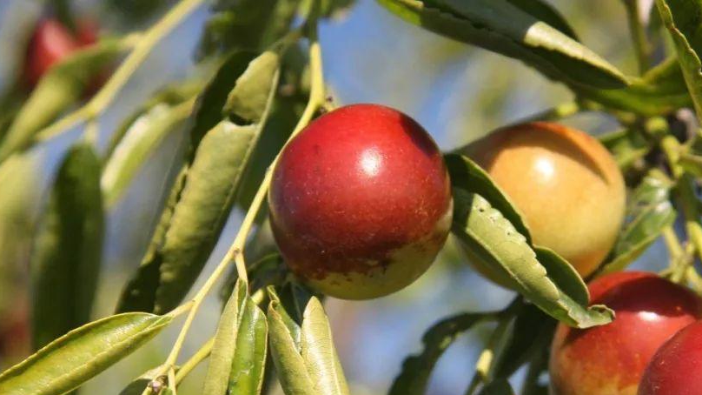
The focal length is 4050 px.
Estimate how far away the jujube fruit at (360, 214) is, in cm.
65.2
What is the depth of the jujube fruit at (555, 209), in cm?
69.7
